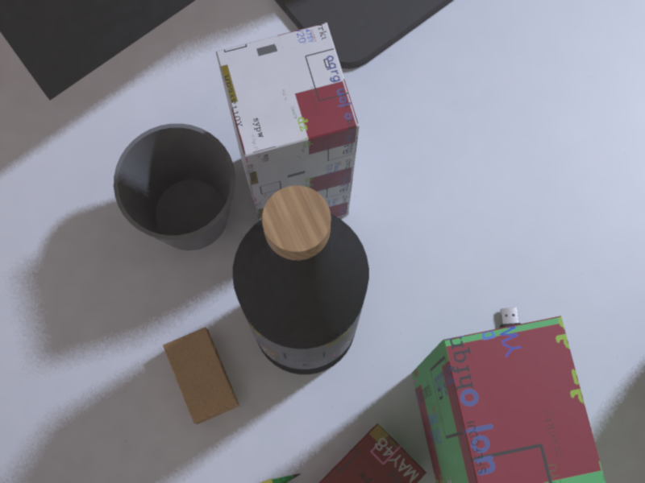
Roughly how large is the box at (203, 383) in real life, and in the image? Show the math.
Actual size ≈ 6.2 cm
Edge pixels: (184, 336), (217, 415)
Size in pixels = √((217 − 184)² + (415 − 336)²) = 86 px
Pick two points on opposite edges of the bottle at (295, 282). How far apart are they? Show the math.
Actual size ≈ 7.4 cm
Edge pixels: (242, 308), (364, 250)
Size in pixels = √((364 − 242)² + (308 − 250)²) = 135 px
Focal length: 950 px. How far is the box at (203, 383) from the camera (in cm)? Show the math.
Distance = focal length × actual size ÷ size in pixels = 950 × 6.2 ÷ 86 = 68.5 cm
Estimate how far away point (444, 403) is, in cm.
56.2
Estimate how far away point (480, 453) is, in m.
0.507
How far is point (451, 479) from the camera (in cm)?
59.3
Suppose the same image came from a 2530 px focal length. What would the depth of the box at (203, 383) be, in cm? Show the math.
Distance = focal length × actual size ÷ size in pixels = 2530 × 6.2 ÷ 86 = 182.4 cm
